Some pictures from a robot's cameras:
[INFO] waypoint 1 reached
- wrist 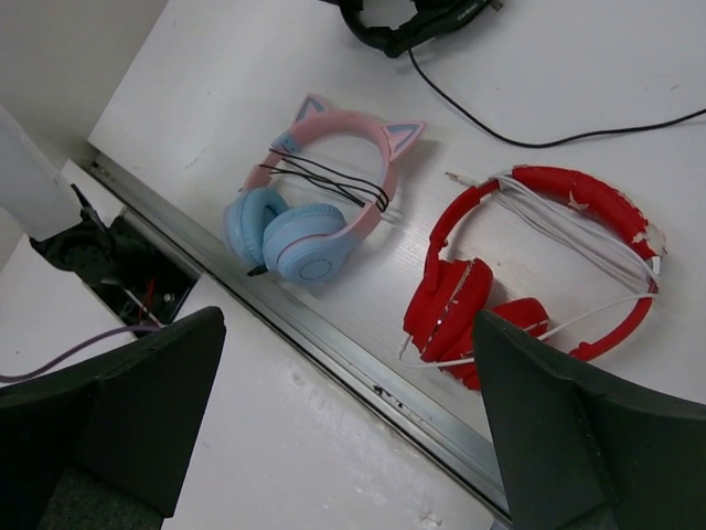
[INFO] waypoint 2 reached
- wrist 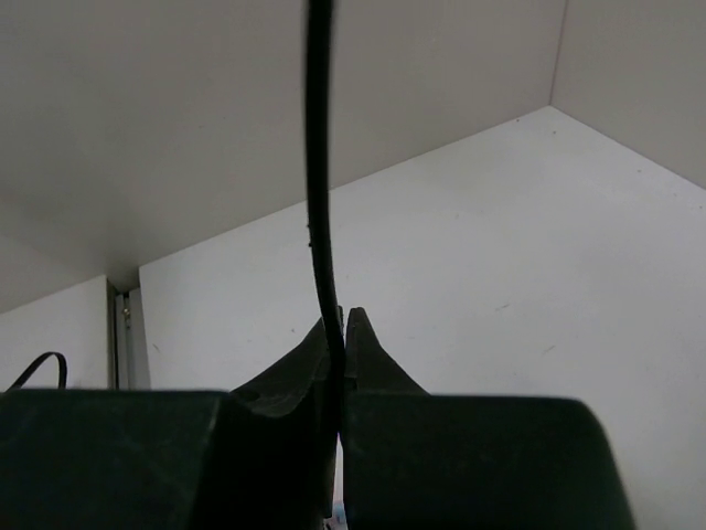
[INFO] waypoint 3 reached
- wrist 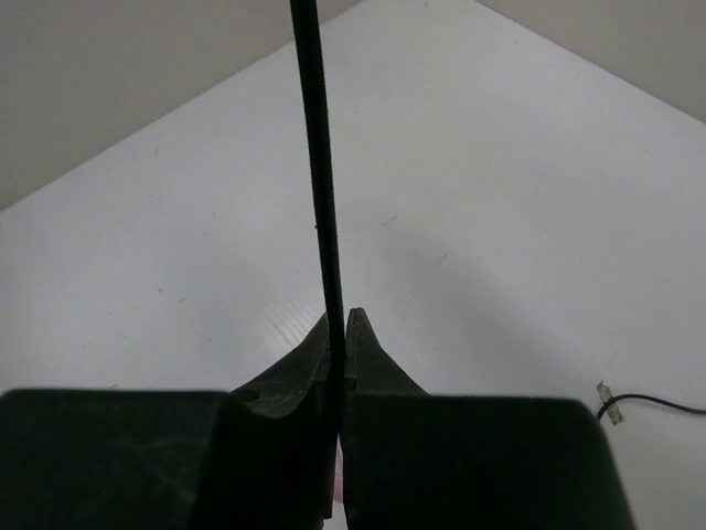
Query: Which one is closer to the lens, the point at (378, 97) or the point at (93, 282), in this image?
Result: point at (93, 282)
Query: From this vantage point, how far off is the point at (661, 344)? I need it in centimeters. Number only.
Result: 34.4
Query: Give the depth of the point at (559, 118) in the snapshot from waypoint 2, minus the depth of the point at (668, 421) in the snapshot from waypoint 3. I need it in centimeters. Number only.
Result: 37.5
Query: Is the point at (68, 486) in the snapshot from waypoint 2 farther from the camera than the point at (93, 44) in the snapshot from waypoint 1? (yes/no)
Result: no
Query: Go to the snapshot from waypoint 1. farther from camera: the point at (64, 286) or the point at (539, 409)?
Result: point at (64, 286)
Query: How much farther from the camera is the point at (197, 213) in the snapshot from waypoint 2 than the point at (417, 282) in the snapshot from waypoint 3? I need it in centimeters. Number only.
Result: 19.5
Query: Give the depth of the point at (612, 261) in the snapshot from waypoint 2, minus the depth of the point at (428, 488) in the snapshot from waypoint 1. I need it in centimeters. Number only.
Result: 11.1
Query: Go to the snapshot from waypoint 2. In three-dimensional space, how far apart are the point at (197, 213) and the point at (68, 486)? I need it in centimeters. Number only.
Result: 59.6
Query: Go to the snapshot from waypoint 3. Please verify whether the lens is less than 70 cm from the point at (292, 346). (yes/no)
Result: yes
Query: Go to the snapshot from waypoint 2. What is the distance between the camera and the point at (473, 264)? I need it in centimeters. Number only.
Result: 50.8
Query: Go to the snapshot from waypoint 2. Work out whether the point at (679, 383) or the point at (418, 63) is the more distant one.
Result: point at (418, 63)
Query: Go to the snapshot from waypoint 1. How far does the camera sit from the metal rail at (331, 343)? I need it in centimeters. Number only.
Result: 44.6
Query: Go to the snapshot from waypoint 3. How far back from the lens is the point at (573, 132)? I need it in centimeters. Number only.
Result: 45.7
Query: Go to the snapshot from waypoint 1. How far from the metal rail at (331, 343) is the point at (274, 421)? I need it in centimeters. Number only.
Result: 10.1
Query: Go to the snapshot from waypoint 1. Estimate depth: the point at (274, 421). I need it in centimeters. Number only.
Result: 44.8
